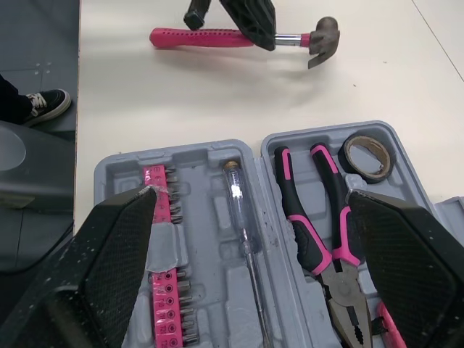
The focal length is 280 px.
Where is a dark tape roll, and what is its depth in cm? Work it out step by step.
Position in the image: (370, 143)
Edges: (342, 146), (390, 171)
Apparent size = sqrt((390 - 342)**2 + (171 - 146)**2) = 54 px
True size ~ 4.5 cm
Distance from the camera = focal length * true size / apparent size = 280 * 4.5 / 54 = 23.3 cm
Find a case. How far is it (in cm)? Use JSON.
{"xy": [201, 243], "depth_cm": 20.2}
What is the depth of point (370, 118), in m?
0.271
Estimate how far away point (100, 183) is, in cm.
20.9
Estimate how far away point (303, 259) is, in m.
0.197
